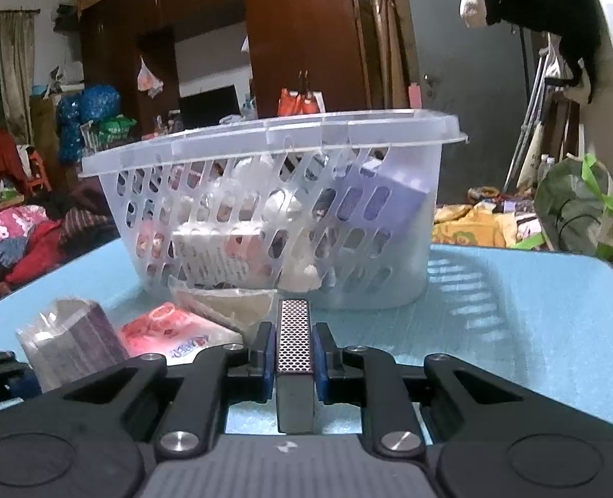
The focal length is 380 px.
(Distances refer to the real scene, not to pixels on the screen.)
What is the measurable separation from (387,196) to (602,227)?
0.619 m

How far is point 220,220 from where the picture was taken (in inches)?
10.00

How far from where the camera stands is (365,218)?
0.761 feet

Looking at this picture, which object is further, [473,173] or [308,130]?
[473,173]

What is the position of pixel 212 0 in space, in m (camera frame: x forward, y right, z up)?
(2.272, -0.676, 1.821)

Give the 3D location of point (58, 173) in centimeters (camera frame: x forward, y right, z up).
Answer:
(296.0, -234.1, 71.0)

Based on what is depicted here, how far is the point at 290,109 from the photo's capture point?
235.2cm

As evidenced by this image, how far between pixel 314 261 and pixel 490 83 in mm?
2525

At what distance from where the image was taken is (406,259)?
9.59 inches

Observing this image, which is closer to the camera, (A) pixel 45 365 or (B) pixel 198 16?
(A) pixel 45 365

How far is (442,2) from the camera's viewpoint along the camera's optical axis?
2.024 meters

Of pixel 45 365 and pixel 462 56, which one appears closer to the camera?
pixel 45 365

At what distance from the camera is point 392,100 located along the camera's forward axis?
2.428 meters

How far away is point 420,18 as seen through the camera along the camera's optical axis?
2.127 metres

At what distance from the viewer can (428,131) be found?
0.194 meters

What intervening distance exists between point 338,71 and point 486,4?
4.751 ft

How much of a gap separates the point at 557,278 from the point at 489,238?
2.083 ft

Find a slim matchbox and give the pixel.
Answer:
(294,338)

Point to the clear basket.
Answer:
(277,187)
